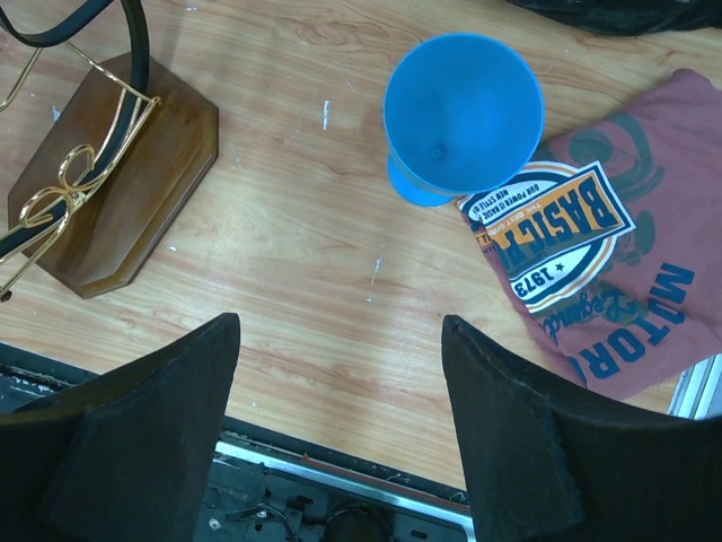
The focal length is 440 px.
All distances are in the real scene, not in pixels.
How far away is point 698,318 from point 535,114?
24.4 cm

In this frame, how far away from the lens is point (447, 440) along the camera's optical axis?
406 mm

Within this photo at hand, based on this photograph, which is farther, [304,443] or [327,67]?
[304,443]

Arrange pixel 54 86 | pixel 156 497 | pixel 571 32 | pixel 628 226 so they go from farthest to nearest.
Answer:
pixel 54 86 → pixel 571 32 → pixel 628 226 → pixel 156 497

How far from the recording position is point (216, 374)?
0.123 m

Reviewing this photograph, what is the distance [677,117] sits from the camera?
34.8 centimetres

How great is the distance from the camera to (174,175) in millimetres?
390

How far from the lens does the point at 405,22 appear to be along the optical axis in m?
0.388

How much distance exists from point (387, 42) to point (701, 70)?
0.274m

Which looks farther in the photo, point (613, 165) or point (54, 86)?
point (54, 86)

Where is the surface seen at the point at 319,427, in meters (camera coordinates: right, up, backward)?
(-0.036, -0.149, -0.411)

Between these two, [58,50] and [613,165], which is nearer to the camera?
[613,165]

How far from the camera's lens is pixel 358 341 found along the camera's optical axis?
405 mm

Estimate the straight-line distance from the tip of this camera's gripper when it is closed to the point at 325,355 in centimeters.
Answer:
26.7

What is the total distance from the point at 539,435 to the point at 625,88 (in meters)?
0.416

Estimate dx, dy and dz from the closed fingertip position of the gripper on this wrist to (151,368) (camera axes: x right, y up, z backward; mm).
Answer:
(-38, -2, 55)

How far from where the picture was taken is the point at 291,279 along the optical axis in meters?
0.405

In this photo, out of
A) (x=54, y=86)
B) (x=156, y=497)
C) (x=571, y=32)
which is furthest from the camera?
(x=54, y=86)

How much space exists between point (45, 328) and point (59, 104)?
21.3cm

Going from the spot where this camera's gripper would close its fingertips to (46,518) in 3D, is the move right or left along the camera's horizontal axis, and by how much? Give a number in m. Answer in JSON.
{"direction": "left", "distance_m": 0.037}

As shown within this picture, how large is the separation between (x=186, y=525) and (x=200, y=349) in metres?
0.041

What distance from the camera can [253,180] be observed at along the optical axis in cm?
40.2

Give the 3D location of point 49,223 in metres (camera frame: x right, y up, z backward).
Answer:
(-0.248, 0.036, -0.349)

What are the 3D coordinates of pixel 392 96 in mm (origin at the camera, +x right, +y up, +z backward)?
(19, 96, -244)

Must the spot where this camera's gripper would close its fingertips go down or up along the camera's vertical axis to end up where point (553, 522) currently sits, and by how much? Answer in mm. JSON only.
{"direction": "down", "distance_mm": 22}

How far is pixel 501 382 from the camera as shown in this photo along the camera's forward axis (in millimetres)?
89

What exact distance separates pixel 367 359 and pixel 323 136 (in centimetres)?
20.8
